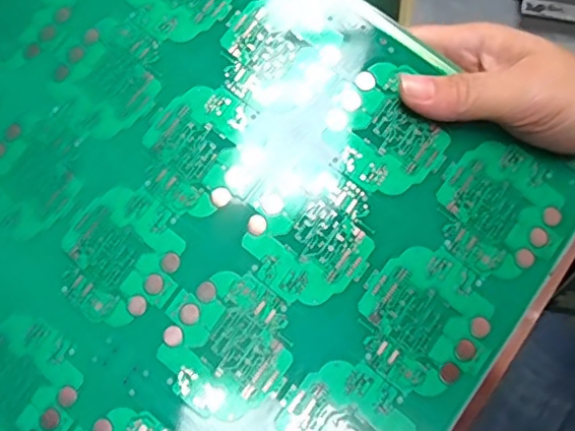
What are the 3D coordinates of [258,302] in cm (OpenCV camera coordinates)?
(-1.3, 3.6, 25.9)

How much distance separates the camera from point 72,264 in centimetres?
27.0

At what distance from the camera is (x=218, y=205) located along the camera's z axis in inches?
10.40

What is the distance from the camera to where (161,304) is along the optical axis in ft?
0.86

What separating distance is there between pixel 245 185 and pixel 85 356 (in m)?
0.10

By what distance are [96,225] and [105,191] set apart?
0.02 meters

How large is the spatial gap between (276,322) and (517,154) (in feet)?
0.43

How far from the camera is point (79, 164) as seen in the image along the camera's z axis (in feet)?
0.90

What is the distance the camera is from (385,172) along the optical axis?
0.26 metres

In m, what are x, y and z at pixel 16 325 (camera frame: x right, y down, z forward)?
(-0.122, 0.048, 0.270)

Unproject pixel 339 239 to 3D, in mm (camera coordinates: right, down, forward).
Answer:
(23, 9, 260)

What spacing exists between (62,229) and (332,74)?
14.3 cm

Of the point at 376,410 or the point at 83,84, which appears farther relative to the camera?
the point at 83,84

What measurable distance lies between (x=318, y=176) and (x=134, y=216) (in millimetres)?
85

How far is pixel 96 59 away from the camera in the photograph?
27.8 cm

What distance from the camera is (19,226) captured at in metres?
0.27

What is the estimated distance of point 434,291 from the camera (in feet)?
0.84

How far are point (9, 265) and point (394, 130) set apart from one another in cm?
18.6

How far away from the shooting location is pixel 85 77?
0.28m
